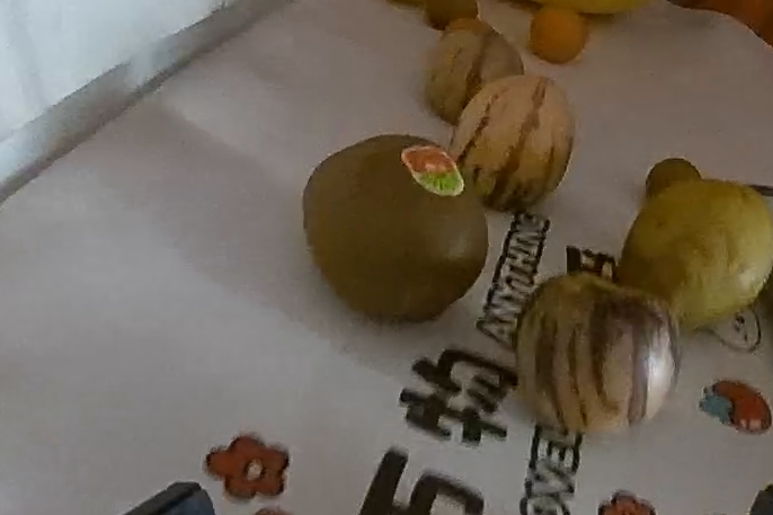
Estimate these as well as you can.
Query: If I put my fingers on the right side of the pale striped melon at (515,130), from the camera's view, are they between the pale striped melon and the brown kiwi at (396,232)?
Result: no
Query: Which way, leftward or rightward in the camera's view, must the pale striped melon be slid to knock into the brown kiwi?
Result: leftward
